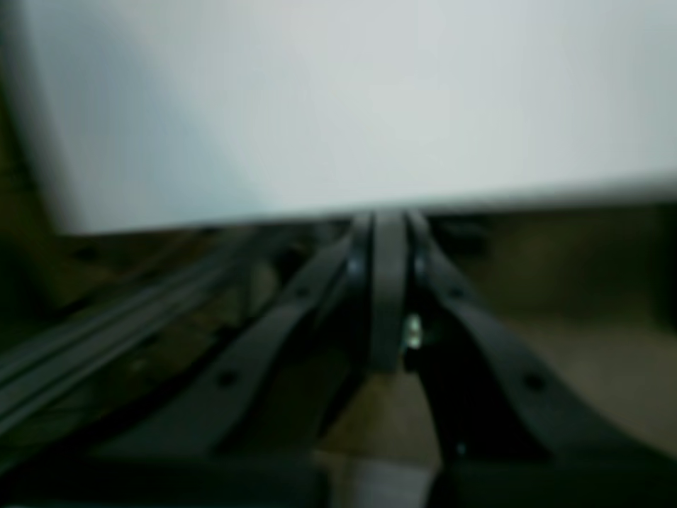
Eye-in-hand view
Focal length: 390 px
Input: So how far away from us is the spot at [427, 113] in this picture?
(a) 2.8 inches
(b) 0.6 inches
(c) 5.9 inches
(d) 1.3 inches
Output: c
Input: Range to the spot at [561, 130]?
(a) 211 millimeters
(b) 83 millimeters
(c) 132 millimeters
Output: c
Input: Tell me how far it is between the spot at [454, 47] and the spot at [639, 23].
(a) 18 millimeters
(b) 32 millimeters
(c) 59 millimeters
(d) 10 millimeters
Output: c
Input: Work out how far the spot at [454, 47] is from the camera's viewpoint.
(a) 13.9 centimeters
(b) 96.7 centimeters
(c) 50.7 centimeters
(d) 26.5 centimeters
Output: a
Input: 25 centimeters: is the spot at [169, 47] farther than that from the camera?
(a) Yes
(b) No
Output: b
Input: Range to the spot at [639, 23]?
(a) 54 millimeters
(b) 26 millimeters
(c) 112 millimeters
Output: c
